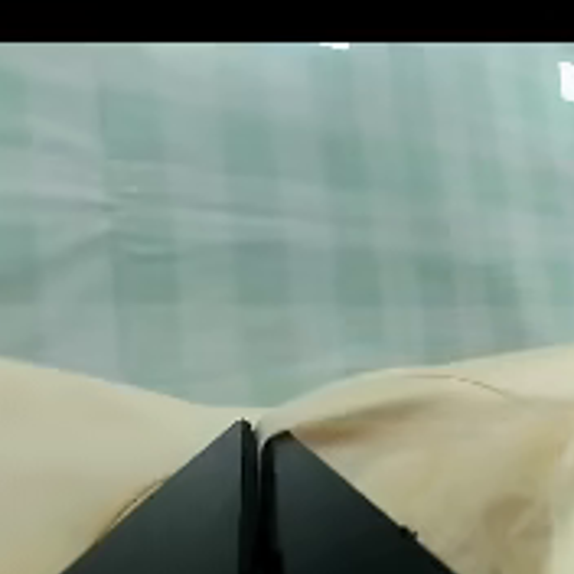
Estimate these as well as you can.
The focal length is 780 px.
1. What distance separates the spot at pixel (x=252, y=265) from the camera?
0.441 m.
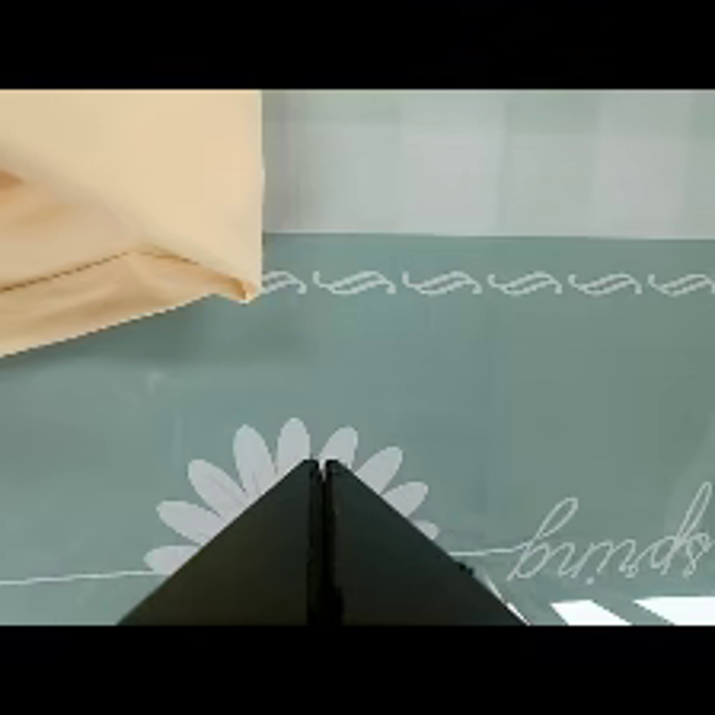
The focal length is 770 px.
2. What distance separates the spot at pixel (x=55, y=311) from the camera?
0.261 m.
